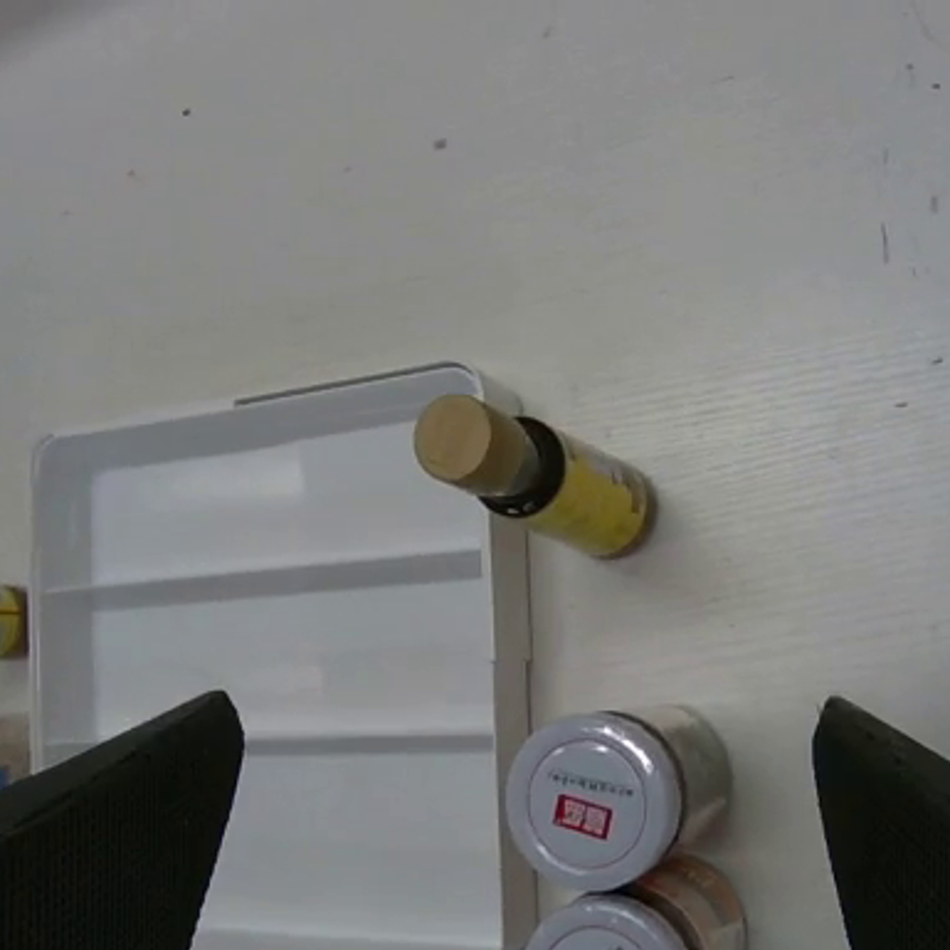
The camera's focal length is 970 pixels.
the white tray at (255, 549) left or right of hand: left
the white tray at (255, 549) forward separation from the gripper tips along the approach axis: 25.7 cm
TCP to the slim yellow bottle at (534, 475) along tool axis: 15.7 cm
